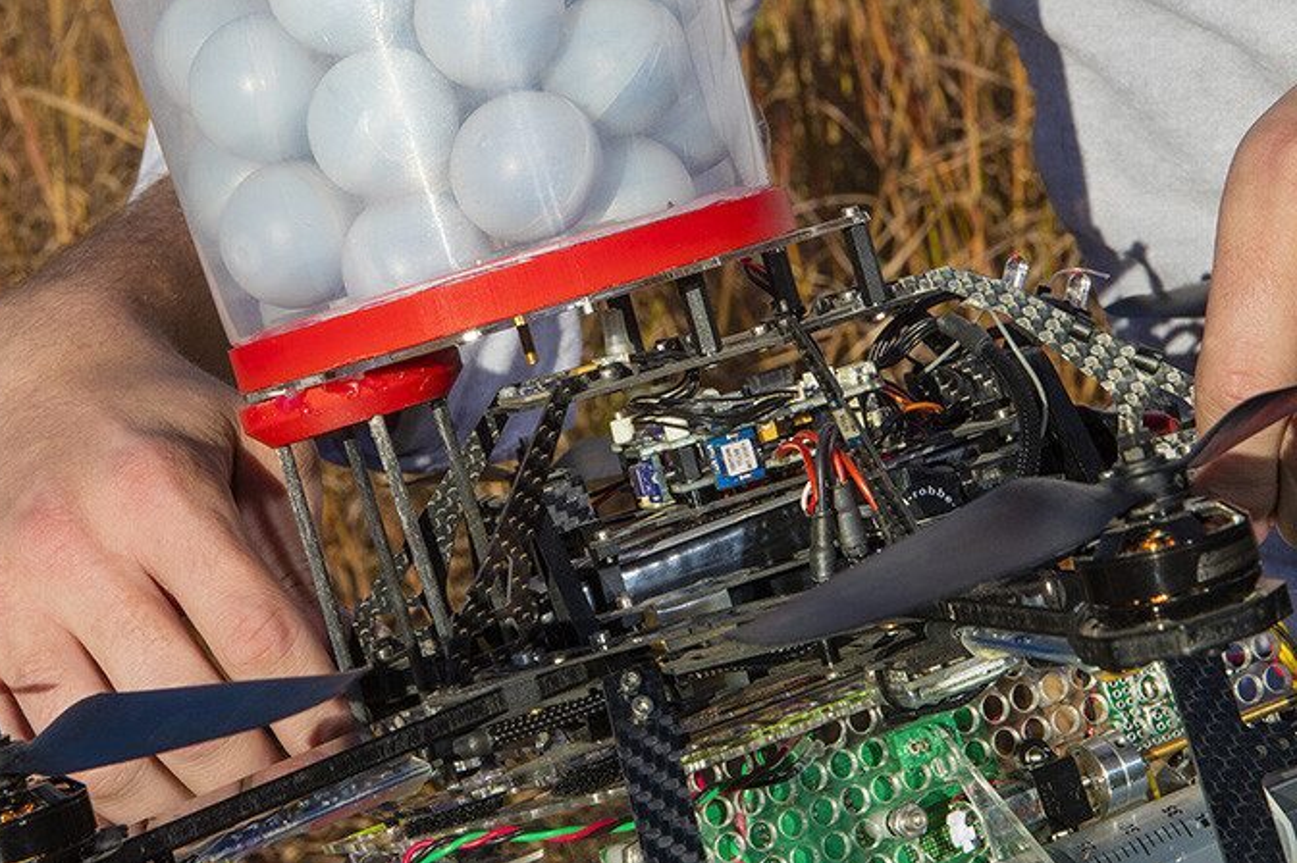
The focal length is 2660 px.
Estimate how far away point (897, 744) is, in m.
0.600
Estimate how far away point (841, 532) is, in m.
0.565
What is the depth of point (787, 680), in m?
0.568
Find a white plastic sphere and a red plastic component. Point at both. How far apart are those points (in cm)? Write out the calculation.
White plastic sphere: pixel (382, 124), depth ≈ 55.1 cm
Red plastic component: pixel (515, 287), depth ≈ 53.5 cm
Gap in the image plane ≈ 4.4 cm
Depth gap = 55.1 - 53.5 = 1.6 cm
Straight-line distance = sqrt(gap in the image plane^2 + depth gap^2) = sqrt(4.4^2 + 1.6^2) = 4.7 cm
